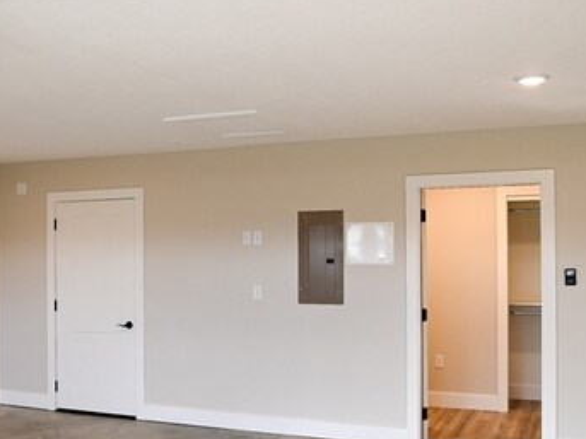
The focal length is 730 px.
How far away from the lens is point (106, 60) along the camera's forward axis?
344cm

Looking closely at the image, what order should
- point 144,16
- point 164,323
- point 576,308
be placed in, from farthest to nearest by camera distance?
1. point 164,323
2. point 576,308
3. point 144,16

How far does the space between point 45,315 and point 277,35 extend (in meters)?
4.76

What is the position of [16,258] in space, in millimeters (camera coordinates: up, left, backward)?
(-388, 2742, -7050)

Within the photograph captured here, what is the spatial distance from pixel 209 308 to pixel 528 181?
274 cm

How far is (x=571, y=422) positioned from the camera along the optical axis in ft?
17.5

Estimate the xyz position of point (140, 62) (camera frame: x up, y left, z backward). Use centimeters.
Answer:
(75, 73, -348)

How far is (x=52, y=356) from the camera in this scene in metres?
6.84

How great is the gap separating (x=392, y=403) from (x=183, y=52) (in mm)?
3452

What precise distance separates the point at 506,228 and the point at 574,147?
1.88 m

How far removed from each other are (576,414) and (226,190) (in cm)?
318

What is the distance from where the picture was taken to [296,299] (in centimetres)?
601

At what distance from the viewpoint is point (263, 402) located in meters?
6.07

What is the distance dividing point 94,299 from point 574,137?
4.27 metres

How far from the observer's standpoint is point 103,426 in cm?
620

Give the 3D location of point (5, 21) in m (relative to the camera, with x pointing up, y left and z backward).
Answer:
(0.78, 1.13, -2.82)

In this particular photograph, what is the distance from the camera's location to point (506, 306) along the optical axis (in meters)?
7.10

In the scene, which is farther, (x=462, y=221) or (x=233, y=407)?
(x=462, y=221)

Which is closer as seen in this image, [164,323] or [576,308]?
[576,308]

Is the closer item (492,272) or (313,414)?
(313,414)

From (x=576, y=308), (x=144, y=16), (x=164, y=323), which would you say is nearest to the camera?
(x=144, y=16)

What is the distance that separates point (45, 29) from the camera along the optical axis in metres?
2.94

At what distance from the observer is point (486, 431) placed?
6234 mm
